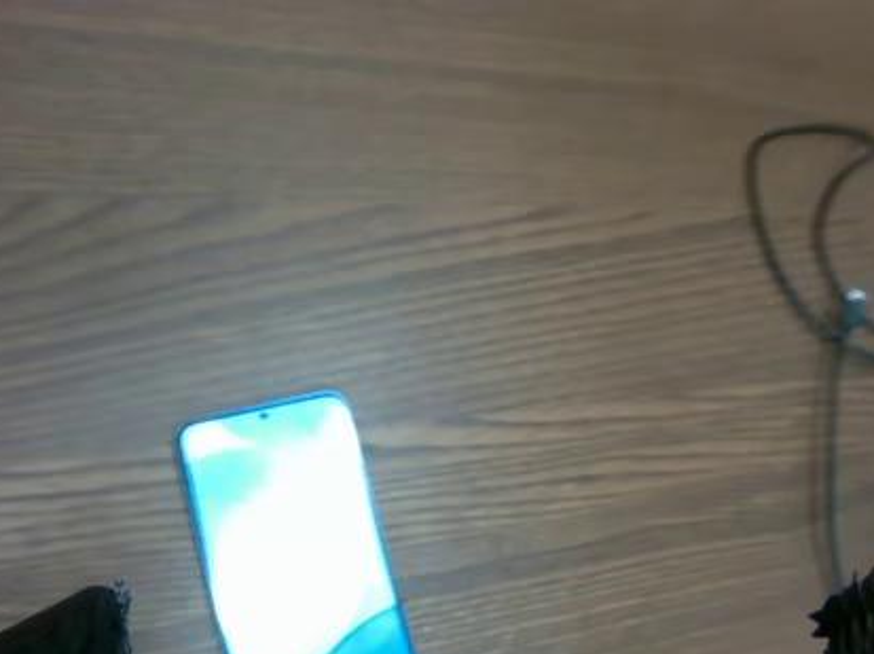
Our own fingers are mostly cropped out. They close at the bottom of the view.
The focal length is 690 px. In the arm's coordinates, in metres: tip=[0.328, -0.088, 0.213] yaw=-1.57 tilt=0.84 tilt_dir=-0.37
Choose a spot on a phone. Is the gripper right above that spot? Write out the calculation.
Phone: pixel (312, 623)
Going straight down, the gripper lands at: (259, 608)
Offset right in the picture ≈ 0.023 m
Offset up in the picture ≈ -0.006 m
Picture right, in the arm's axes = (cos(yaw), sin(yaw)) = (cos(-1.57), sin(-1.57)) = (0.001, -1.000)
Picture up, in the arm's axes = (-sin(yaw), cos(yaw)) = (1.000, 0.001)
Move = offset right × picture right + offset up × picture up = 0.023 × (0.001, -1.000) + (-0.006) × (1.000, 0.001) = (-0.006, -0.023) m
Goal = tip + move = (0.328, -0.088) + (-0.006, -0.023) = (0.322, -0.111) m
Distance to move = √((-0.006)² + (-0.023)²) = 0.024 m
Lined up (within 0.02 m)? 0.024 ≥ 0.02, so no
